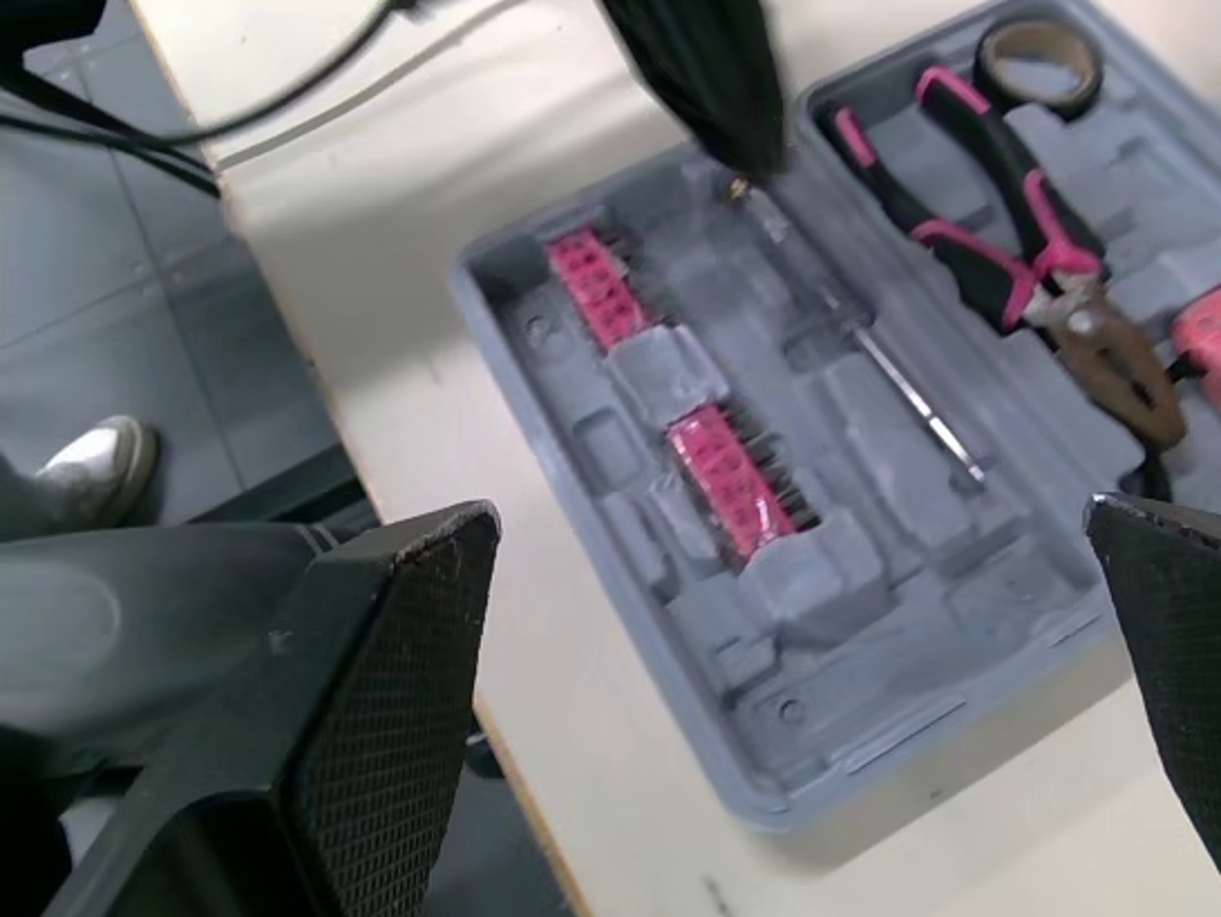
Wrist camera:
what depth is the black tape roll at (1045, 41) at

~31.5 centimeters

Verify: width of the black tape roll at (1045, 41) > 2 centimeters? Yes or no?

yes

